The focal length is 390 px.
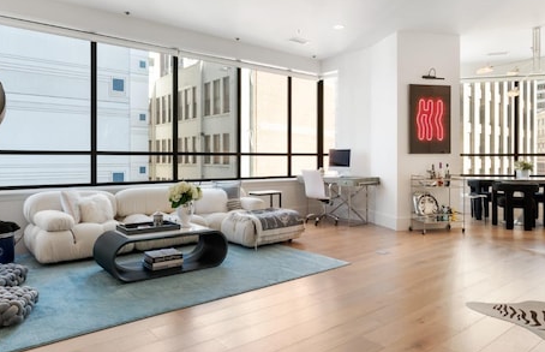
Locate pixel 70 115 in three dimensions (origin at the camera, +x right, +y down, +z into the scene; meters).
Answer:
(-2.87, -0.86, 5.38)

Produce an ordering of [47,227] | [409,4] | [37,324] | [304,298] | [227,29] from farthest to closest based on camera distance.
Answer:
[227,29] → [409,4] → [47,227] → [304,298] → [37,324]

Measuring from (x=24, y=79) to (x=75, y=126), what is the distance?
860mm

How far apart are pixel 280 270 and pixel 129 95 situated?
3.88 m

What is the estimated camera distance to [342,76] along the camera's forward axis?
7.54 metres

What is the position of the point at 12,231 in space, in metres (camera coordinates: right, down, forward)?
(-2.76, 0.58, 4.05)

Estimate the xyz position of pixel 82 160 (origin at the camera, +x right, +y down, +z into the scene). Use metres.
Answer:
(-2.71, -0.23, 5.43)

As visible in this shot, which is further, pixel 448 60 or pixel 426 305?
pixel 448 60

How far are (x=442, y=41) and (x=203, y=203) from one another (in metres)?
4.68

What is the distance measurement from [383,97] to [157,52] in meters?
3.75

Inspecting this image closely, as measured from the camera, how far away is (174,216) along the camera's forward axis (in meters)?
4.40

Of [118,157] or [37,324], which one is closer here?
[37,324]

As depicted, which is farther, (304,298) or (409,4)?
(409,4)

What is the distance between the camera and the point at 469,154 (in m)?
8.53

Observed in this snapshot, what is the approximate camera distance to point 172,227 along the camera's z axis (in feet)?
12.8

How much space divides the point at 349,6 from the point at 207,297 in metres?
4.09

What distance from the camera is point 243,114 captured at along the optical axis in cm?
740

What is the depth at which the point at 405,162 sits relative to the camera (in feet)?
20.8

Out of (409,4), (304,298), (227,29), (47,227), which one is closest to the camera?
(304,298)

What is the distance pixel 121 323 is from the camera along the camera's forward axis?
2.73 meters

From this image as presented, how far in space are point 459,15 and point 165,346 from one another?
5.59 meters

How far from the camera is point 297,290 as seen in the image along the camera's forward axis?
3.50 m

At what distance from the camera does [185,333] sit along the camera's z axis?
2.61 metres
